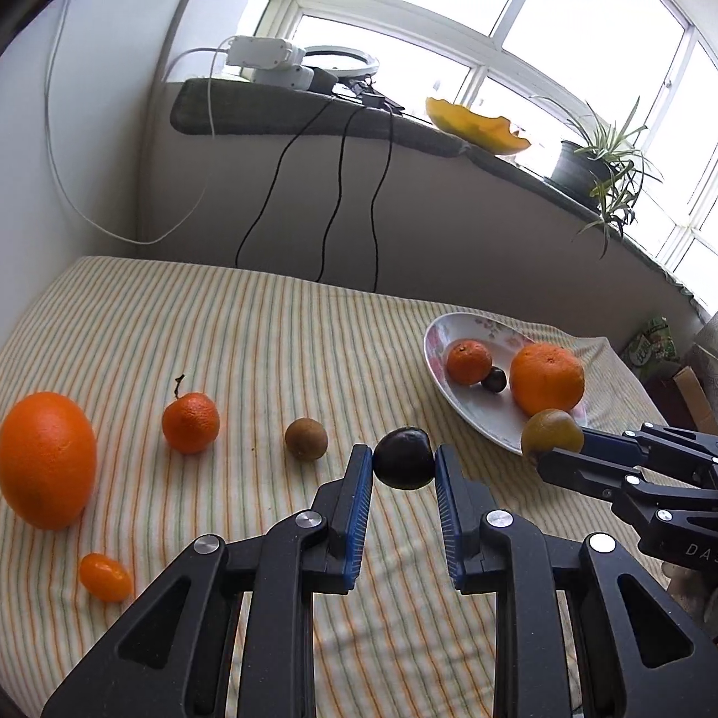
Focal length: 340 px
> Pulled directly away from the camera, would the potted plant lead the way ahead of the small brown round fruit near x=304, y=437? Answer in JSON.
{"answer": "yes"}
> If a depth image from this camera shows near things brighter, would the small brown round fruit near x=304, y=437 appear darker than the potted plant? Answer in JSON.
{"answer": "no"}
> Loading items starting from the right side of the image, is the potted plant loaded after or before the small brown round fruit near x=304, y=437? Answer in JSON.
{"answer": "before"}
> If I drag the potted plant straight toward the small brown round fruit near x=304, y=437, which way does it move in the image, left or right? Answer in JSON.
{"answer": "left"}
